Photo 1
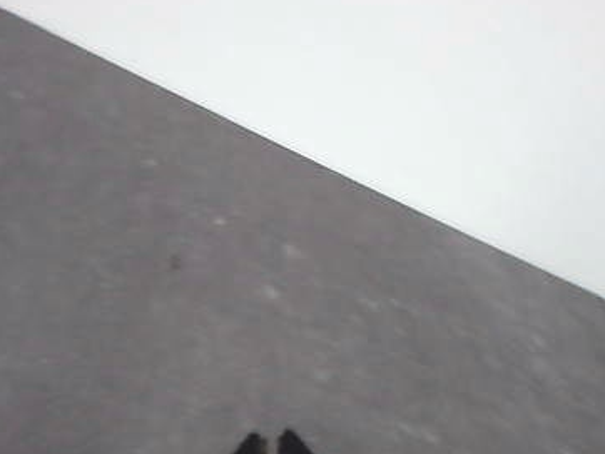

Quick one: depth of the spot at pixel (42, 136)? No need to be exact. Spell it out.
Fifty-seven centimetres.
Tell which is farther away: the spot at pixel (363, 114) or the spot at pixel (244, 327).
The spot at pixel (363, 114).
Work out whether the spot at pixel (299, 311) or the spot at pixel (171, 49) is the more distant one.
The spot at pixel (171, 49).
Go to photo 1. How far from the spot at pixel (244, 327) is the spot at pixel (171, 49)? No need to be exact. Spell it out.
Thirty-three centimetres.
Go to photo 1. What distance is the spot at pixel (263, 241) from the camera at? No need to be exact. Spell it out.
Sixty-one centimetres.
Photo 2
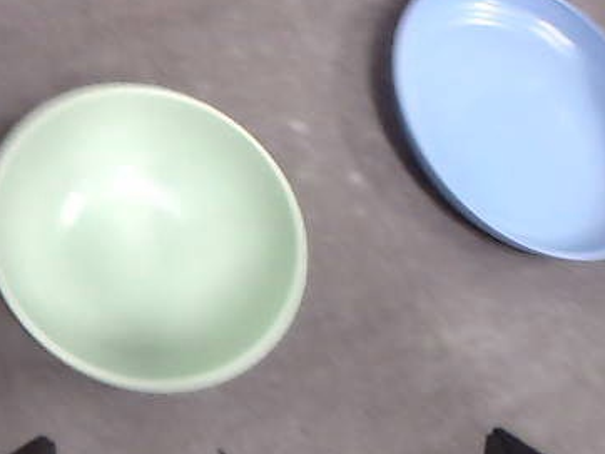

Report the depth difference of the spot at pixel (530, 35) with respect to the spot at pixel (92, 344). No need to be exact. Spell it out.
Twenty-one centimetres.
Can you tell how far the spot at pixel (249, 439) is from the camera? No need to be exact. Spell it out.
Thirty-six centimetres.
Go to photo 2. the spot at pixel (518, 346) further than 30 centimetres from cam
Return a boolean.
True
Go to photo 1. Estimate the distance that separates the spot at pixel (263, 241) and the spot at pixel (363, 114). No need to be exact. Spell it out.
Twenty-one centimetres.
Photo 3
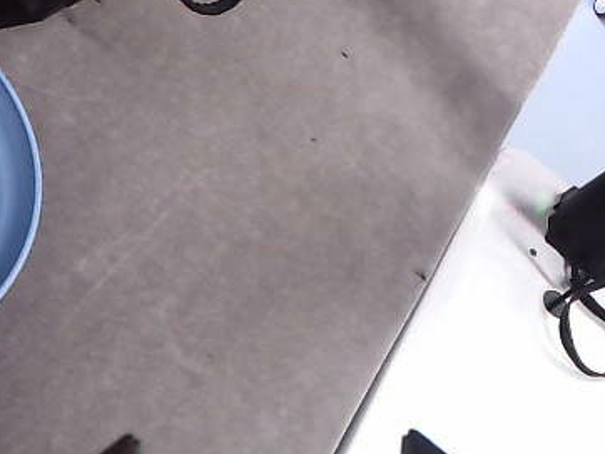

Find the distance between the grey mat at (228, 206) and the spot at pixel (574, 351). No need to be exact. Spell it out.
Twenty-four centimetres.
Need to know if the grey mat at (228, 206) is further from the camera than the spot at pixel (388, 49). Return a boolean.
False
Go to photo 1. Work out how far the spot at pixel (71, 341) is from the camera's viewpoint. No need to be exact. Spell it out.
Forty-two centimetres.
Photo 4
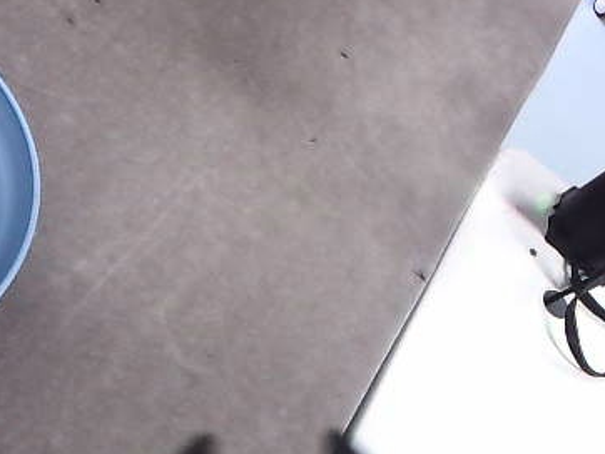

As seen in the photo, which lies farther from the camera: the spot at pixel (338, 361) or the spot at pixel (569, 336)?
The spot at pixel (569, 336).
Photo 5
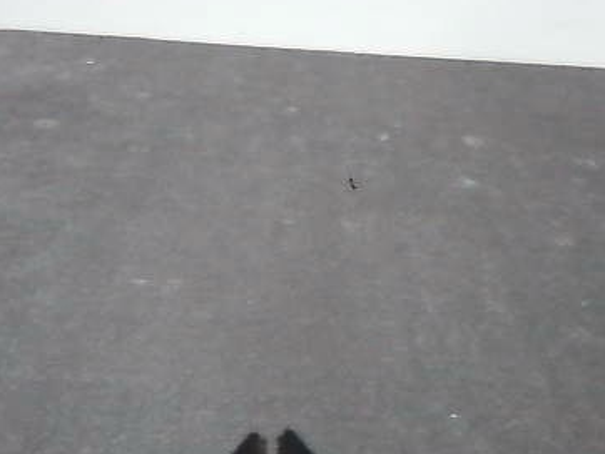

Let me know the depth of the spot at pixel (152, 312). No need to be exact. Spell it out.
Thirty-four centimetres.
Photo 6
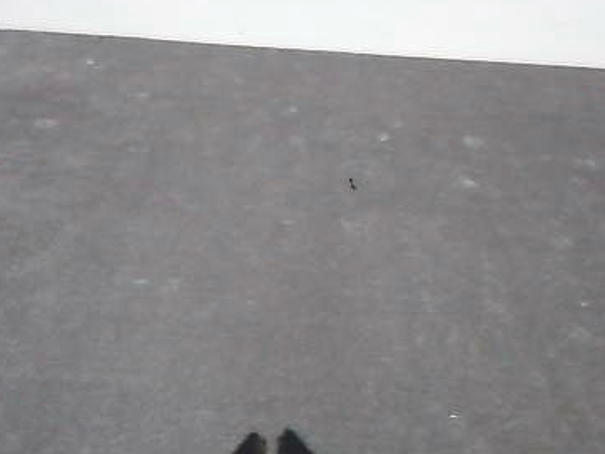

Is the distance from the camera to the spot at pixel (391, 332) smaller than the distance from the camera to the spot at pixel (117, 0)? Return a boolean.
True
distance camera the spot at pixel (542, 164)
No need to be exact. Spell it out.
Fifty-three centimetres.
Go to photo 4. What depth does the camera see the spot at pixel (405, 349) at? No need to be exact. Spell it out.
Forty-three centimetres.
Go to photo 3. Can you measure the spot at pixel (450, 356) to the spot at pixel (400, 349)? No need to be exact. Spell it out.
Three centimetres.
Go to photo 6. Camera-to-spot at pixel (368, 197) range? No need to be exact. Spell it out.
Forty-six centimetres.
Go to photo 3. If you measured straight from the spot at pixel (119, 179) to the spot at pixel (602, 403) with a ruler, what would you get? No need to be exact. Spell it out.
Thirty-three centimetres.
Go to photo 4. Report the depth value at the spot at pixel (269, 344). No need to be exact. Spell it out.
Thirty-nine centimetres.
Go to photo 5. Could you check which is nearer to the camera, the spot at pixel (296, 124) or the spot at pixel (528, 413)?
The spot at pixel (528, 413).
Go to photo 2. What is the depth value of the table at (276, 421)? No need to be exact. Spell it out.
Thirty-six centimetres.
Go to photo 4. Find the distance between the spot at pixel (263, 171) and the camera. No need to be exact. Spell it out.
Forty-four centimetres.
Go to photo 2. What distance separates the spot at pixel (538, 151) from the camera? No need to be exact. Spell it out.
Fifty centimetres.
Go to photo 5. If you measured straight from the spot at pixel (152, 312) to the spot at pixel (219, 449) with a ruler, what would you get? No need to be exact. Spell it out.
Nine centimetres.
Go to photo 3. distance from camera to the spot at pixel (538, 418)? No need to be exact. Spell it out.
Forty-six centimetres.
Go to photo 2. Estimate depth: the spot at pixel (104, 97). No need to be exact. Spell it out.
Thirty-three centimetres.
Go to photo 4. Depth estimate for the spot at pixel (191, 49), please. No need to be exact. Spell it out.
Forty-five centimetres.
